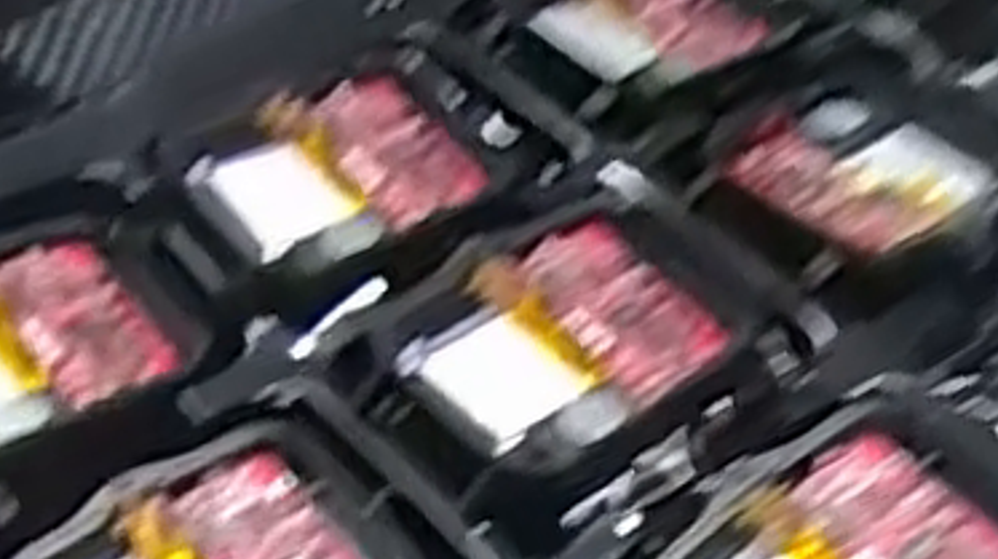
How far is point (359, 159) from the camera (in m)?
0.239
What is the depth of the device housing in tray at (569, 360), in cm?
22.0
